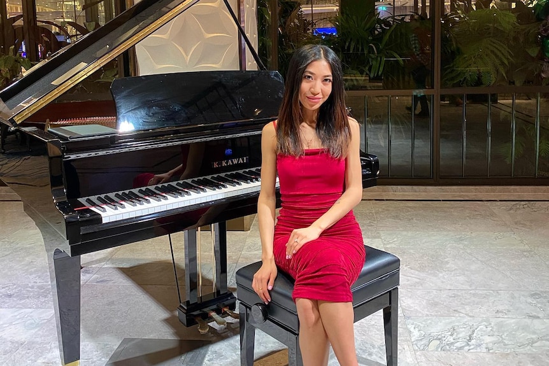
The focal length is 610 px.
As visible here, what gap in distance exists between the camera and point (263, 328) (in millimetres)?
2152

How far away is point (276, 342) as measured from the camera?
9.10 ft

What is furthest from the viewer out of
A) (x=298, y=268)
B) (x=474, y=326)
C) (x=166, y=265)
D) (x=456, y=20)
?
(x=456, y=20)

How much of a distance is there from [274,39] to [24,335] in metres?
3.51

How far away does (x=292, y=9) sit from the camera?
5578 mm

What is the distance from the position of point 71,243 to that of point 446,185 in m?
4.18

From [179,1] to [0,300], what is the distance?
1.93 m

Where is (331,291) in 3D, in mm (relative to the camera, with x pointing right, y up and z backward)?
(180, -343, -1931)

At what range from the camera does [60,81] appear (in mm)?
2375

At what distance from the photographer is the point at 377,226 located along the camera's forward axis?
4.53 metres

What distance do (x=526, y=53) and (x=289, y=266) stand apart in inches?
165

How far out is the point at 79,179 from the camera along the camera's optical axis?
7.35ft

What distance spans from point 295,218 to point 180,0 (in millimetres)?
1140

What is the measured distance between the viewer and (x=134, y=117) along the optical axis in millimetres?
2586

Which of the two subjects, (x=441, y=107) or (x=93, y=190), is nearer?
(x=93, y=190)

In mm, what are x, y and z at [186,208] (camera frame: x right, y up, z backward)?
(-333, -97, -2318)

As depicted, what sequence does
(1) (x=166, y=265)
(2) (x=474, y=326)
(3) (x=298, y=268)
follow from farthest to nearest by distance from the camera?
(1) (x=166, y=265)
(2) (x=474, y=326)
(3) (x=298, y=268)

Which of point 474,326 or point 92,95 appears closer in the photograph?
point 474,326

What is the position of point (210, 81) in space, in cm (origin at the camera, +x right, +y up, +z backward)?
(-31, 49, -294)

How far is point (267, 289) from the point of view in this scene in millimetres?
2088

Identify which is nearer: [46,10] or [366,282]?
[366,282]

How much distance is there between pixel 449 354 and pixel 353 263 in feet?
2.90

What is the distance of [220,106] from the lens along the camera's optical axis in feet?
9.36
